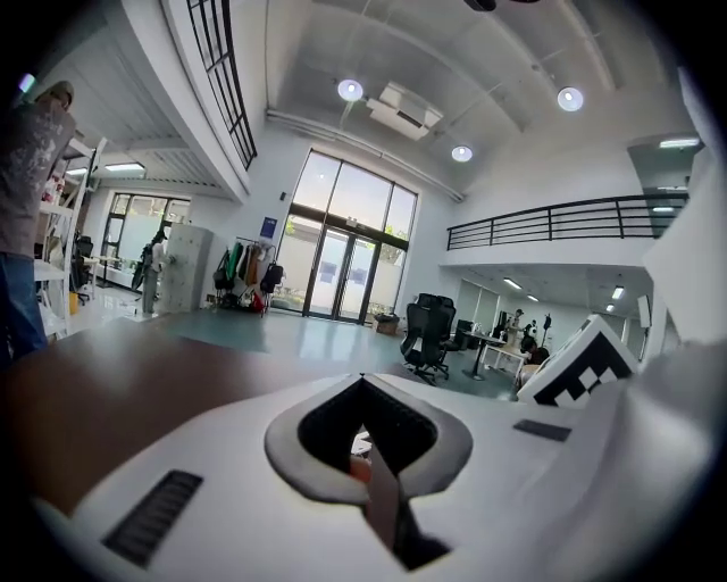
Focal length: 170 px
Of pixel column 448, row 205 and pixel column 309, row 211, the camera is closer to pixel column 309, row 211.
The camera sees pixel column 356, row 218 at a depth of four hundred thirty-six centimetres.
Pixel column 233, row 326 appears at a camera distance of two hundred forty centimetres.
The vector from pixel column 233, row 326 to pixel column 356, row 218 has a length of three hundred seventy-three centimetres.
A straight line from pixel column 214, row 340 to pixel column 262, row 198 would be three hundred nine centimetres long.
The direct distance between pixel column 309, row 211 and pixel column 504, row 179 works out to five hundred eighteen centimetres.
